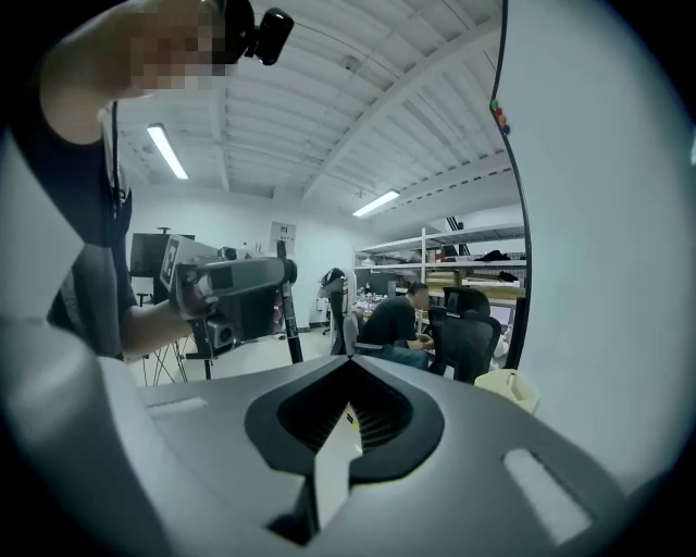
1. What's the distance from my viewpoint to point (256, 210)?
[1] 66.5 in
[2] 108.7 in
2
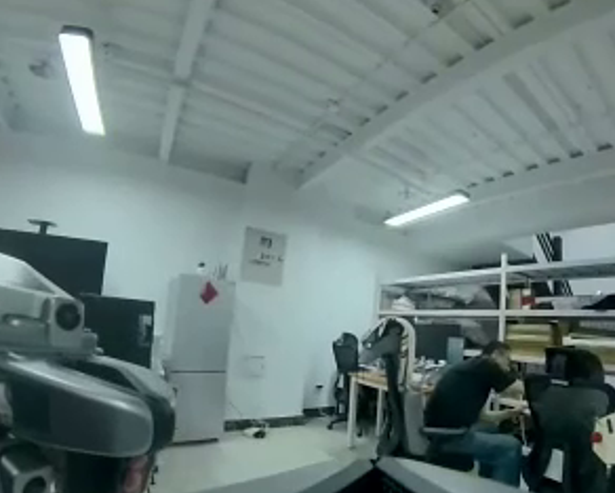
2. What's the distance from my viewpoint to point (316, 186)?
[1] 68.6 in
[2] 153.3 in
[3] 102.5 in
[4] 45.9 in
2
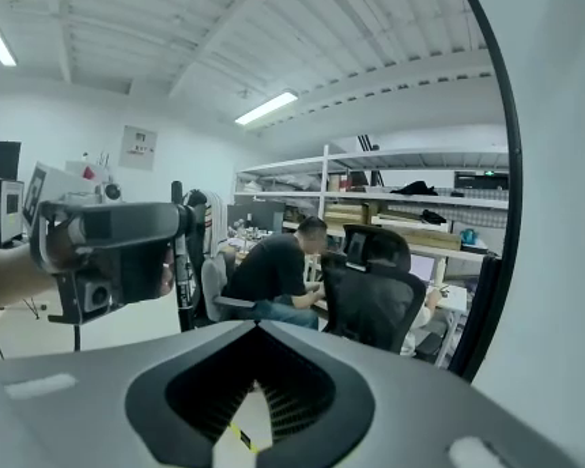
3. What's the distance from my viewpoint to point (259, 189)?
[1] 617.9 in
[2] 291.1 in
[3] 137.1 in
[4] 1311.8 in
3
